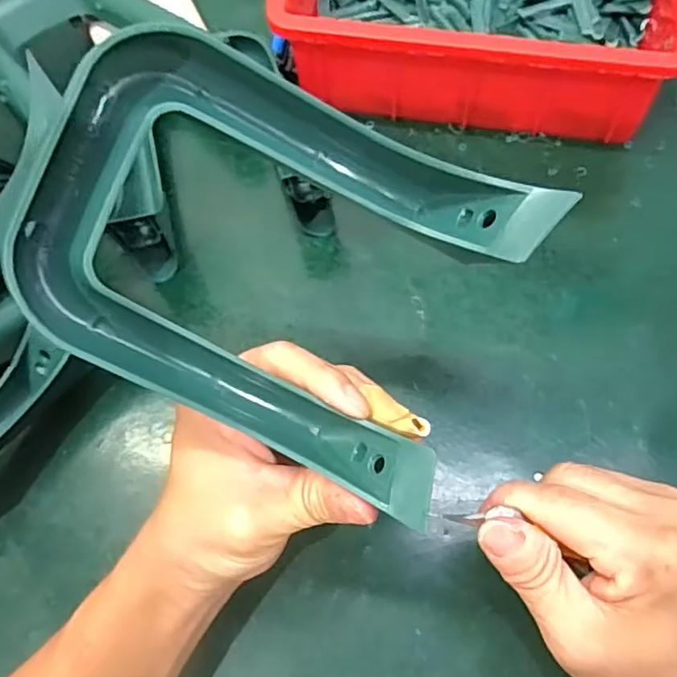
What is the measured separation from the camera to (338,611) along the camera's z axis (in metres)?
0.308

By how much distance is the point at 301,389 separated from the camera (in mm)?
229

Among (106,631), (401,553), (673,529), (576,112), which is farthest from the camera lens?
(576,112)

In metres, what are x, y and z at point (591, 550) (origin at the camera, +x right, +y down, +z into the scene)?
(0.093, 0.079, 0.205)

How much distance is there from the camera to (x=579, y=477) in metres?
0.231

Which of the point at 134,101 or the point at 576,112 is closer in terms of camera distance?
the point at 134,101

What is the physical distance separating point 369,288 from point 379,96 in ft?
0.437

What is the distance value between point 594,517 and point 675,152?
0.299 meters

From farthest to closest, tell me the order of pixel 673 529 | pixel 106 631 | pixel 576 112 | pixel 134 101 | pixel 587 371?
1. pixel 576 112
2. pixel 587 371
3. pixel 106 631
4. pixel 134 101
5. pixel 673 529

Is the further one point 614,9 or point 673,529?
point 614,9

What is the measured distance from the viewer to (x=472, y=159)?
1.375ft

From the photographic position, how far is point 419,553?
31.4 cm

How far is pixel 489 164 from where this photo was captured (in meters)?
0.417

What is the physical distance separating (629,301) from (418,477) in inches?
9.12

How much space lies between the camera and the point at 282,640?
305mm

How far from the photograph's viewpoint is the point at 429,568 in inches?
12.20

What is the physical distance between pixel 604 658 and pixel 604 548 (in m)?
0.039

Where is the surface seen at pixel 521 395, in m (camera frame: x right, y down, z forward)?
(0.110, 0.036, 0.349)

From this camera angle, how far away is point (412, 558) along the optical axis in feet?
1.028

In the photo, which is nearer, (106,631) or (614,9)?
(106,631)

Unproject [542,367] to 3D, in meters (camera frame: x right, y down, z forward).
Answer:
(0.124, 0.021, 0.355)

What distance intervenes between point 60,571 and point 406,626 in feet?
0.635
